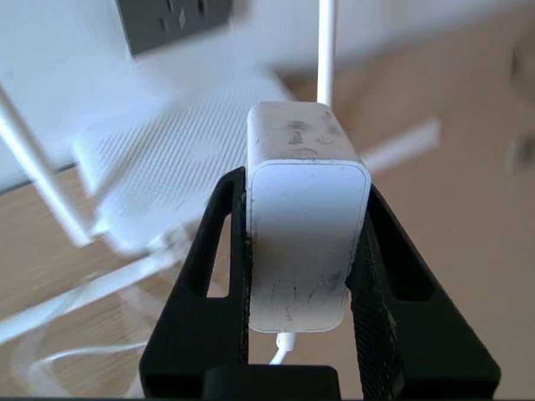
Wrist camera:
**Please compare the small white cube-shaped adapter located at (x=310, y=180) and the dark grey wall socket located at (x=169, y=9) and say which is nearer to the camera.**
The small white cube-shaped adapter

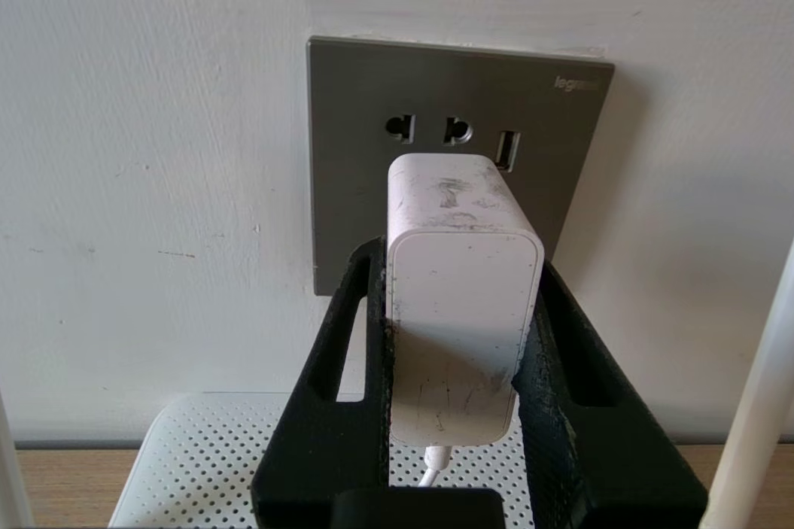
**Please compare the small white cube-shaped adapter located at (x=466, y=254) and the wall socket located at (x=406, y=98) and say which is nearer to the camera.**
The small white cube-shaped adapter

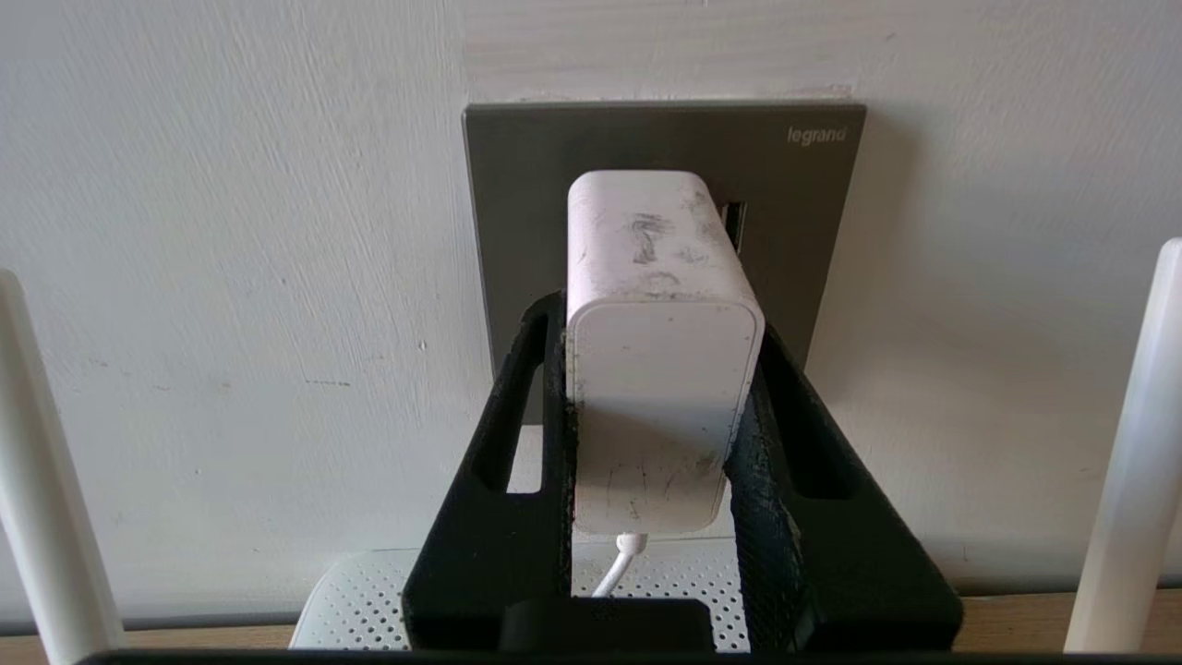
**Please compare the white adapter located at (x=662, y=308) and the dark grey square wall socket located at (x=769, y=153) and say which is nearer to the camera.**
The white adapter

